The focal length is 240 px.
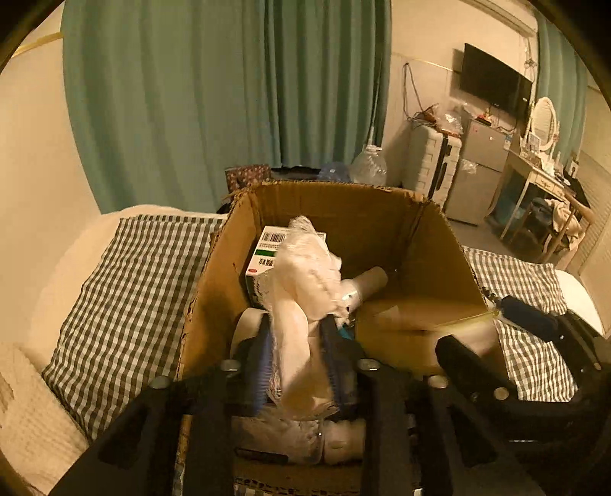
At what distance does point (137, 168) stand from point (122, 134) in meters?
0.138

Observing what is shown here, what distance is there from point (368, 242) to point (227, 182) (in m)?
1.292

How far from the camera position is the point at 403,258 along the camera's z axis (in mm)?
299

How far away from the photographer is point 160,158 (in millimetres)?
695

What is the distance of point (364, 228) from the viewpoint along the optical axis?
274 mm

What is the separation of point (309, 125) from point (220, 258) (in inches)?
71.98

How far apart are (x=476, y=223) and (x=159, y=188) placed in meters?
2.030

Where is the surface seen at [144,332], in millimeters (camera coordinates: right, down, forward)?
(-217, 102, 273)

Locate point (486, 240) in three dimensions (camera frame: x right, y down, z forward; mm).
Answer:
(1439, -155, 1336)

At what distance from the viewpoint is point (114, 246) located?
0.376 metres

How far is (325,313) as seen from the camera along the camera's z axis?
0.402 feet

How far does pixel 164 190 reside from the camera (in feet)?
2.519

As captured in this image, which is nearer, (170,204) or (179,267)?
(179,267)

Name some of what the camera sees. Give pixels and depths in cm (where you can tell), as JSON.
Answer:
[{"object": "crumpled white plastic bag", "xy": [306, 267]}, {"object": "dressing table", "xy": [542, 183]}, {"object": "white medicine packet", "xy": [267, 248], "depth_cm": 24.7}, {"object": "open cardboard box", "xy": [428, 229], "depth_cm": 23.8}, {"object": "checked cloth", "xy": [126, 290], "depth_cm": 31.7}, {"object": "cardboard tube", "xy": [372, 281], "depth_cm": 29.2}]

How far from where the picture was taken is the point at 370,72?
48.64 inches

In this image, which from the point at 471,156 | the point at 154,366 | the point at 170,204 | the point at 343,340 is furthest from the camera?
the point at 471,156

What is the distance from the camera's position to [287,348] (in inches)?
4.49

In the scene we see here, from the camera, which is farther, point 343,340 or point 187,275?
point 187,275
